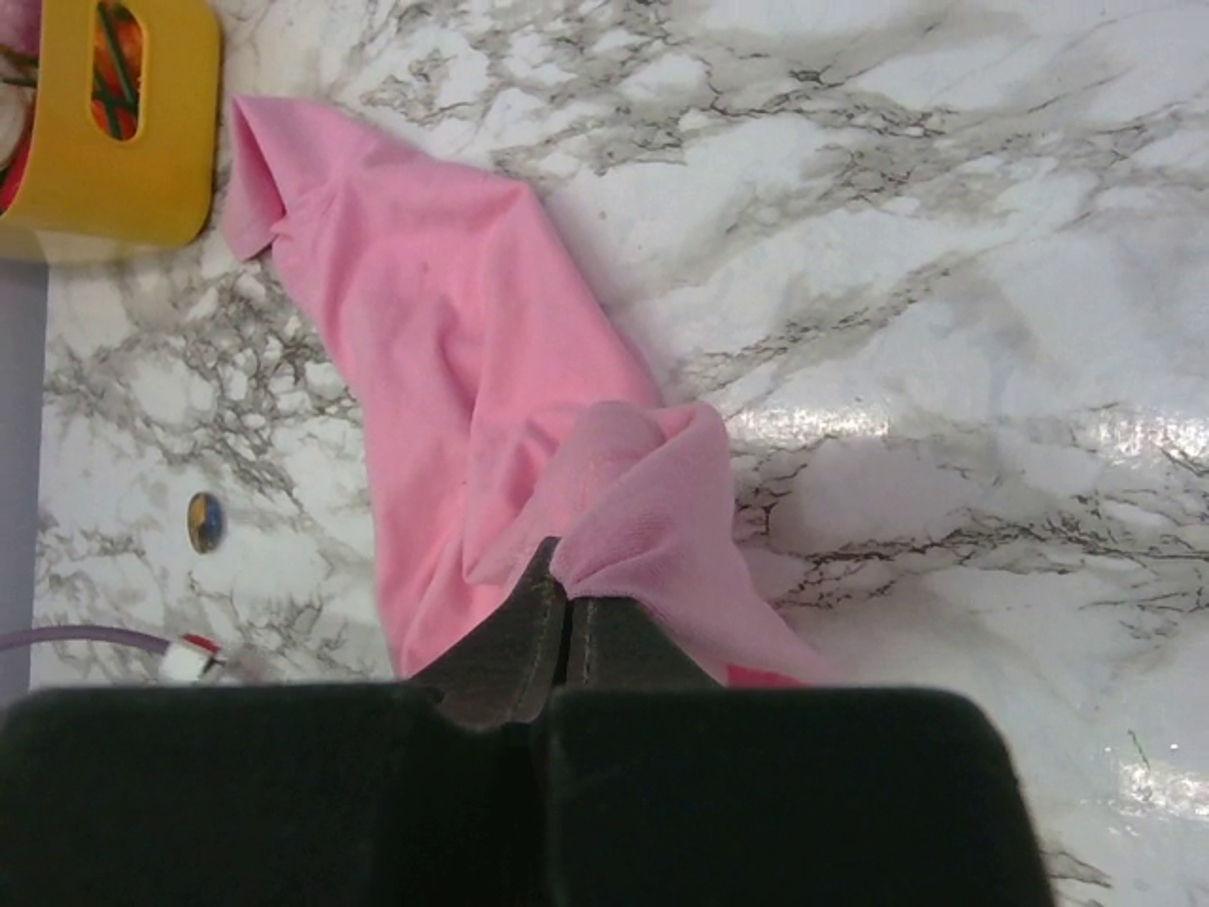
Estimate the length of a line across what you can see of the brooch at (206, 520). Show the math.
Actual size: about 4.3 cm
Endpoints: (206, 492), (206, 552)
Apparent size = 552 - 492 = 60 px
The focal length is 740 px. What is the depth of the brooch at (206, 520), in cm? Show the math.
Depth = focal length * actual size / apparent size = 740 * 4.3 / 60 = 53.0 cm
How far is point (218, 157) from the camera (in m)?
0.52
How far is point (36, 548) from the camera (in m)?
0.66
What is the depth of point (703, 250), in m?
0.33
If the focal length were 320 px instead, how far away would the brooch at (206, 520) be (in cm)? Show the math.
Depth = focal length * actual size / apparent size = 320 * 4.3 / 60 = 22.9 cm
